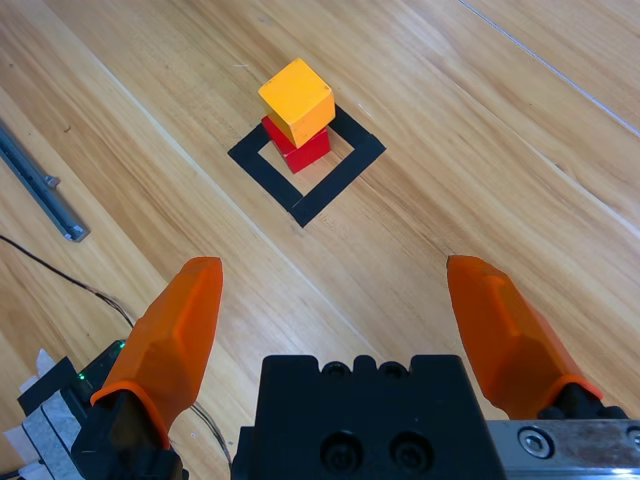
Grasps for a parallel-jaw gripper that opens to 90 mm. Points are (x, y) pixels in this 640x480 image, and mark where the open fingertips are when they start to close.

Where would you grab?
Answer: [[266, 137], [334, 90]]

